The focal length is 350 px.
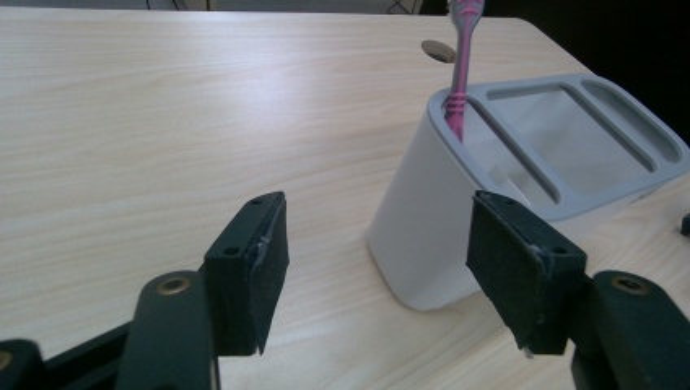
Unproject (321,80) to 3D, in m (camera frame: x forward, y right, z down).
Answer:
(0.335, -0.021, -0.109)

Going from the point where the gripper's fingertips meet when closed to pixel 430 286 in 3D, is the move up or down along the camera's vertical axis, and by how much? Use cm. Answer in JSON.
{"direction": "down", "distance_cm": 4.3}

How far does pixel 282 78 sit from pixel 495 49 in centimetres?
32.1

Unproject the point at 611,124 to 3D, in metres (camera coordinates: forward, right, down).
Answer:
(0.192, 0.147, -0.039)

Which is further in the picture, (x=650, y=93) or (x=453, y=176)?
(x=650, y=93)

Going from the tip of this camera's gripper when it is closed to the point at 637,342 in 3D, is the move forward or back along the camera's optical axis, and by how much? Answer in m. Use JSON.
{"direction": "back", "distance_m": 0.060}

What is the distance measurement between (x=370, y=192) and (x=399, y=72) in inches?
7.00

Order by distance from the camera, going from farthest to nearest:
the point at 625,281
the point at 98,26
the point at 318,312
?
the point at 98,26
the point at 318,312
the point at 625,281

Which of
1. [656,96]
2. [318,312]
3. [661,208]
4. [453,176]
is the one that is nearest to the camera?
[453,176]

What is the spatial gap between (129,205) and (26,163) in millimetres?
68

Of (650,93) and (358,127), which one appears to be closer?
(358,127)

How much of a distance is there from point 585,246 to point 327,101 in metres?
0.251

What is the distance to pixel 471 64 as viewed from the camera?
1.429 feet

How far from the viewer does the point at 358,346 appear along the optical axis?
196 mm

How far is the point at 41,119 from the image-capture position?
0.763ft

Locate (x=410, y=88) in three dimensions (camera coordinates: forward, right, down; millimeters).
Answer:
(366, 70, -110)

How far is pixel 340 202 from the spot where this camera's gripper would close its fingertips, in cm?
14.2

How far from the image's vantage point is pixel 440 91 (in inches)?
6.39

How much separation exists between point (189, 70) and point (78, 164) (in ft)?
0.401

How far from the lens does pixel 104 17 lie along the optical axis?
31.4cm

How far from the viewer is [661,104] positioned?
83.2 centimetres

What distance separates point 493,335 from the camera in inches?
8.67

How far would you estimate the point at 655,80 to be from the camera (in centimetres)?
82.0

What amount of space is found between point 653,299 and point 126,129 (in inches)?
11.17

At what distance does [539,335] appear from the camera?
0.238 ft

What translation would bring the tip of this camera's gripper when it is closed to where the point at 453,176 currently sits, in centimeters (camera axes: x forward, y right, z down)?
(3.2, 3.4, -1.4)

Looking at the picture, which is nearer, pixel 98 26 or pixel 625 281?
pixel 625 281
